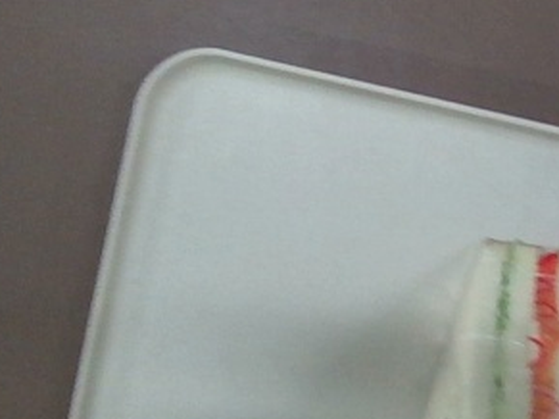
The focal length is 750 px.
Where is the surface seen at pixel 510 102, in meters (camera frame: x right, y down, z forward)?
(0.108, -0.050, 0.339)

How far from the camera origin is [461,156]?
1.120ft

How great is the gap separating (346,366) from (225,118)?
0.426ft

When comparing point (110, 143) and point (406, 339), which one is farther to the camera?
point (110, 143)

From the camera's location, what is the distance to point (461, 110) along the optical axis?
33.8 cm

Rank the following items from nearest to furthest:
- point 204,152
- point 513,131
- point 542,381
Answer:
point 542,381 < point 513,131 < point 204,152

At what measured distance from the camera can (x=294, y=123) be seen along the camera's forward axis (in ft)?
1.158

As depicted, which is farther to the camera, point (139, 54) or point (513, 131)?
point (139, 54)

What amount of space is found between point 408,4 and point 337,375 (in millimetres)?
178

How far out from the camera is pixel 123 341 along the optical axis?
0.369m

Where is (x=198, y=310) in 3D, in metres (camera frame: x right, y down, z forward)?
(-0.037, 0.048, 0.363)

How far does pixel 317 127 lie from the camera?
13.84 inches

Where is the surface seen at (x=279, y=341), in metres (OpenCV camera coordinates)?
(0.001, 0.062, 0.357)

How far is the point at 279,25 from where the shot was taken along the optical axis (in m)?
0.356

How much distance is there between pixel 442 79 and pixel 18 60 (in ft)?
0.658

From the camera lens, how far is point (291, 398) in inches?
14.07

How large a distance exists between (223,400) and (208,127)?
12.9 cm

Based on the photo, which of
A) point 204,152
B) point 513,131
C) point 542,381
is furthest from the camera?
point 204,152

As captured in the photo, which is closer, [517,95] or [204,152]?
[517,95]

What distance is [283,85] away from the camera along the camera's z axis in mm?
353

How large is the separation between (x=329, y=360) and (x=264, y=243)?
0.208 feet

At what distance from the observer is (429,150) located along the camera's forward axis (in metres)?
0.344

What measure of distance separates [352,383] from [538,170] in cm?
13.4
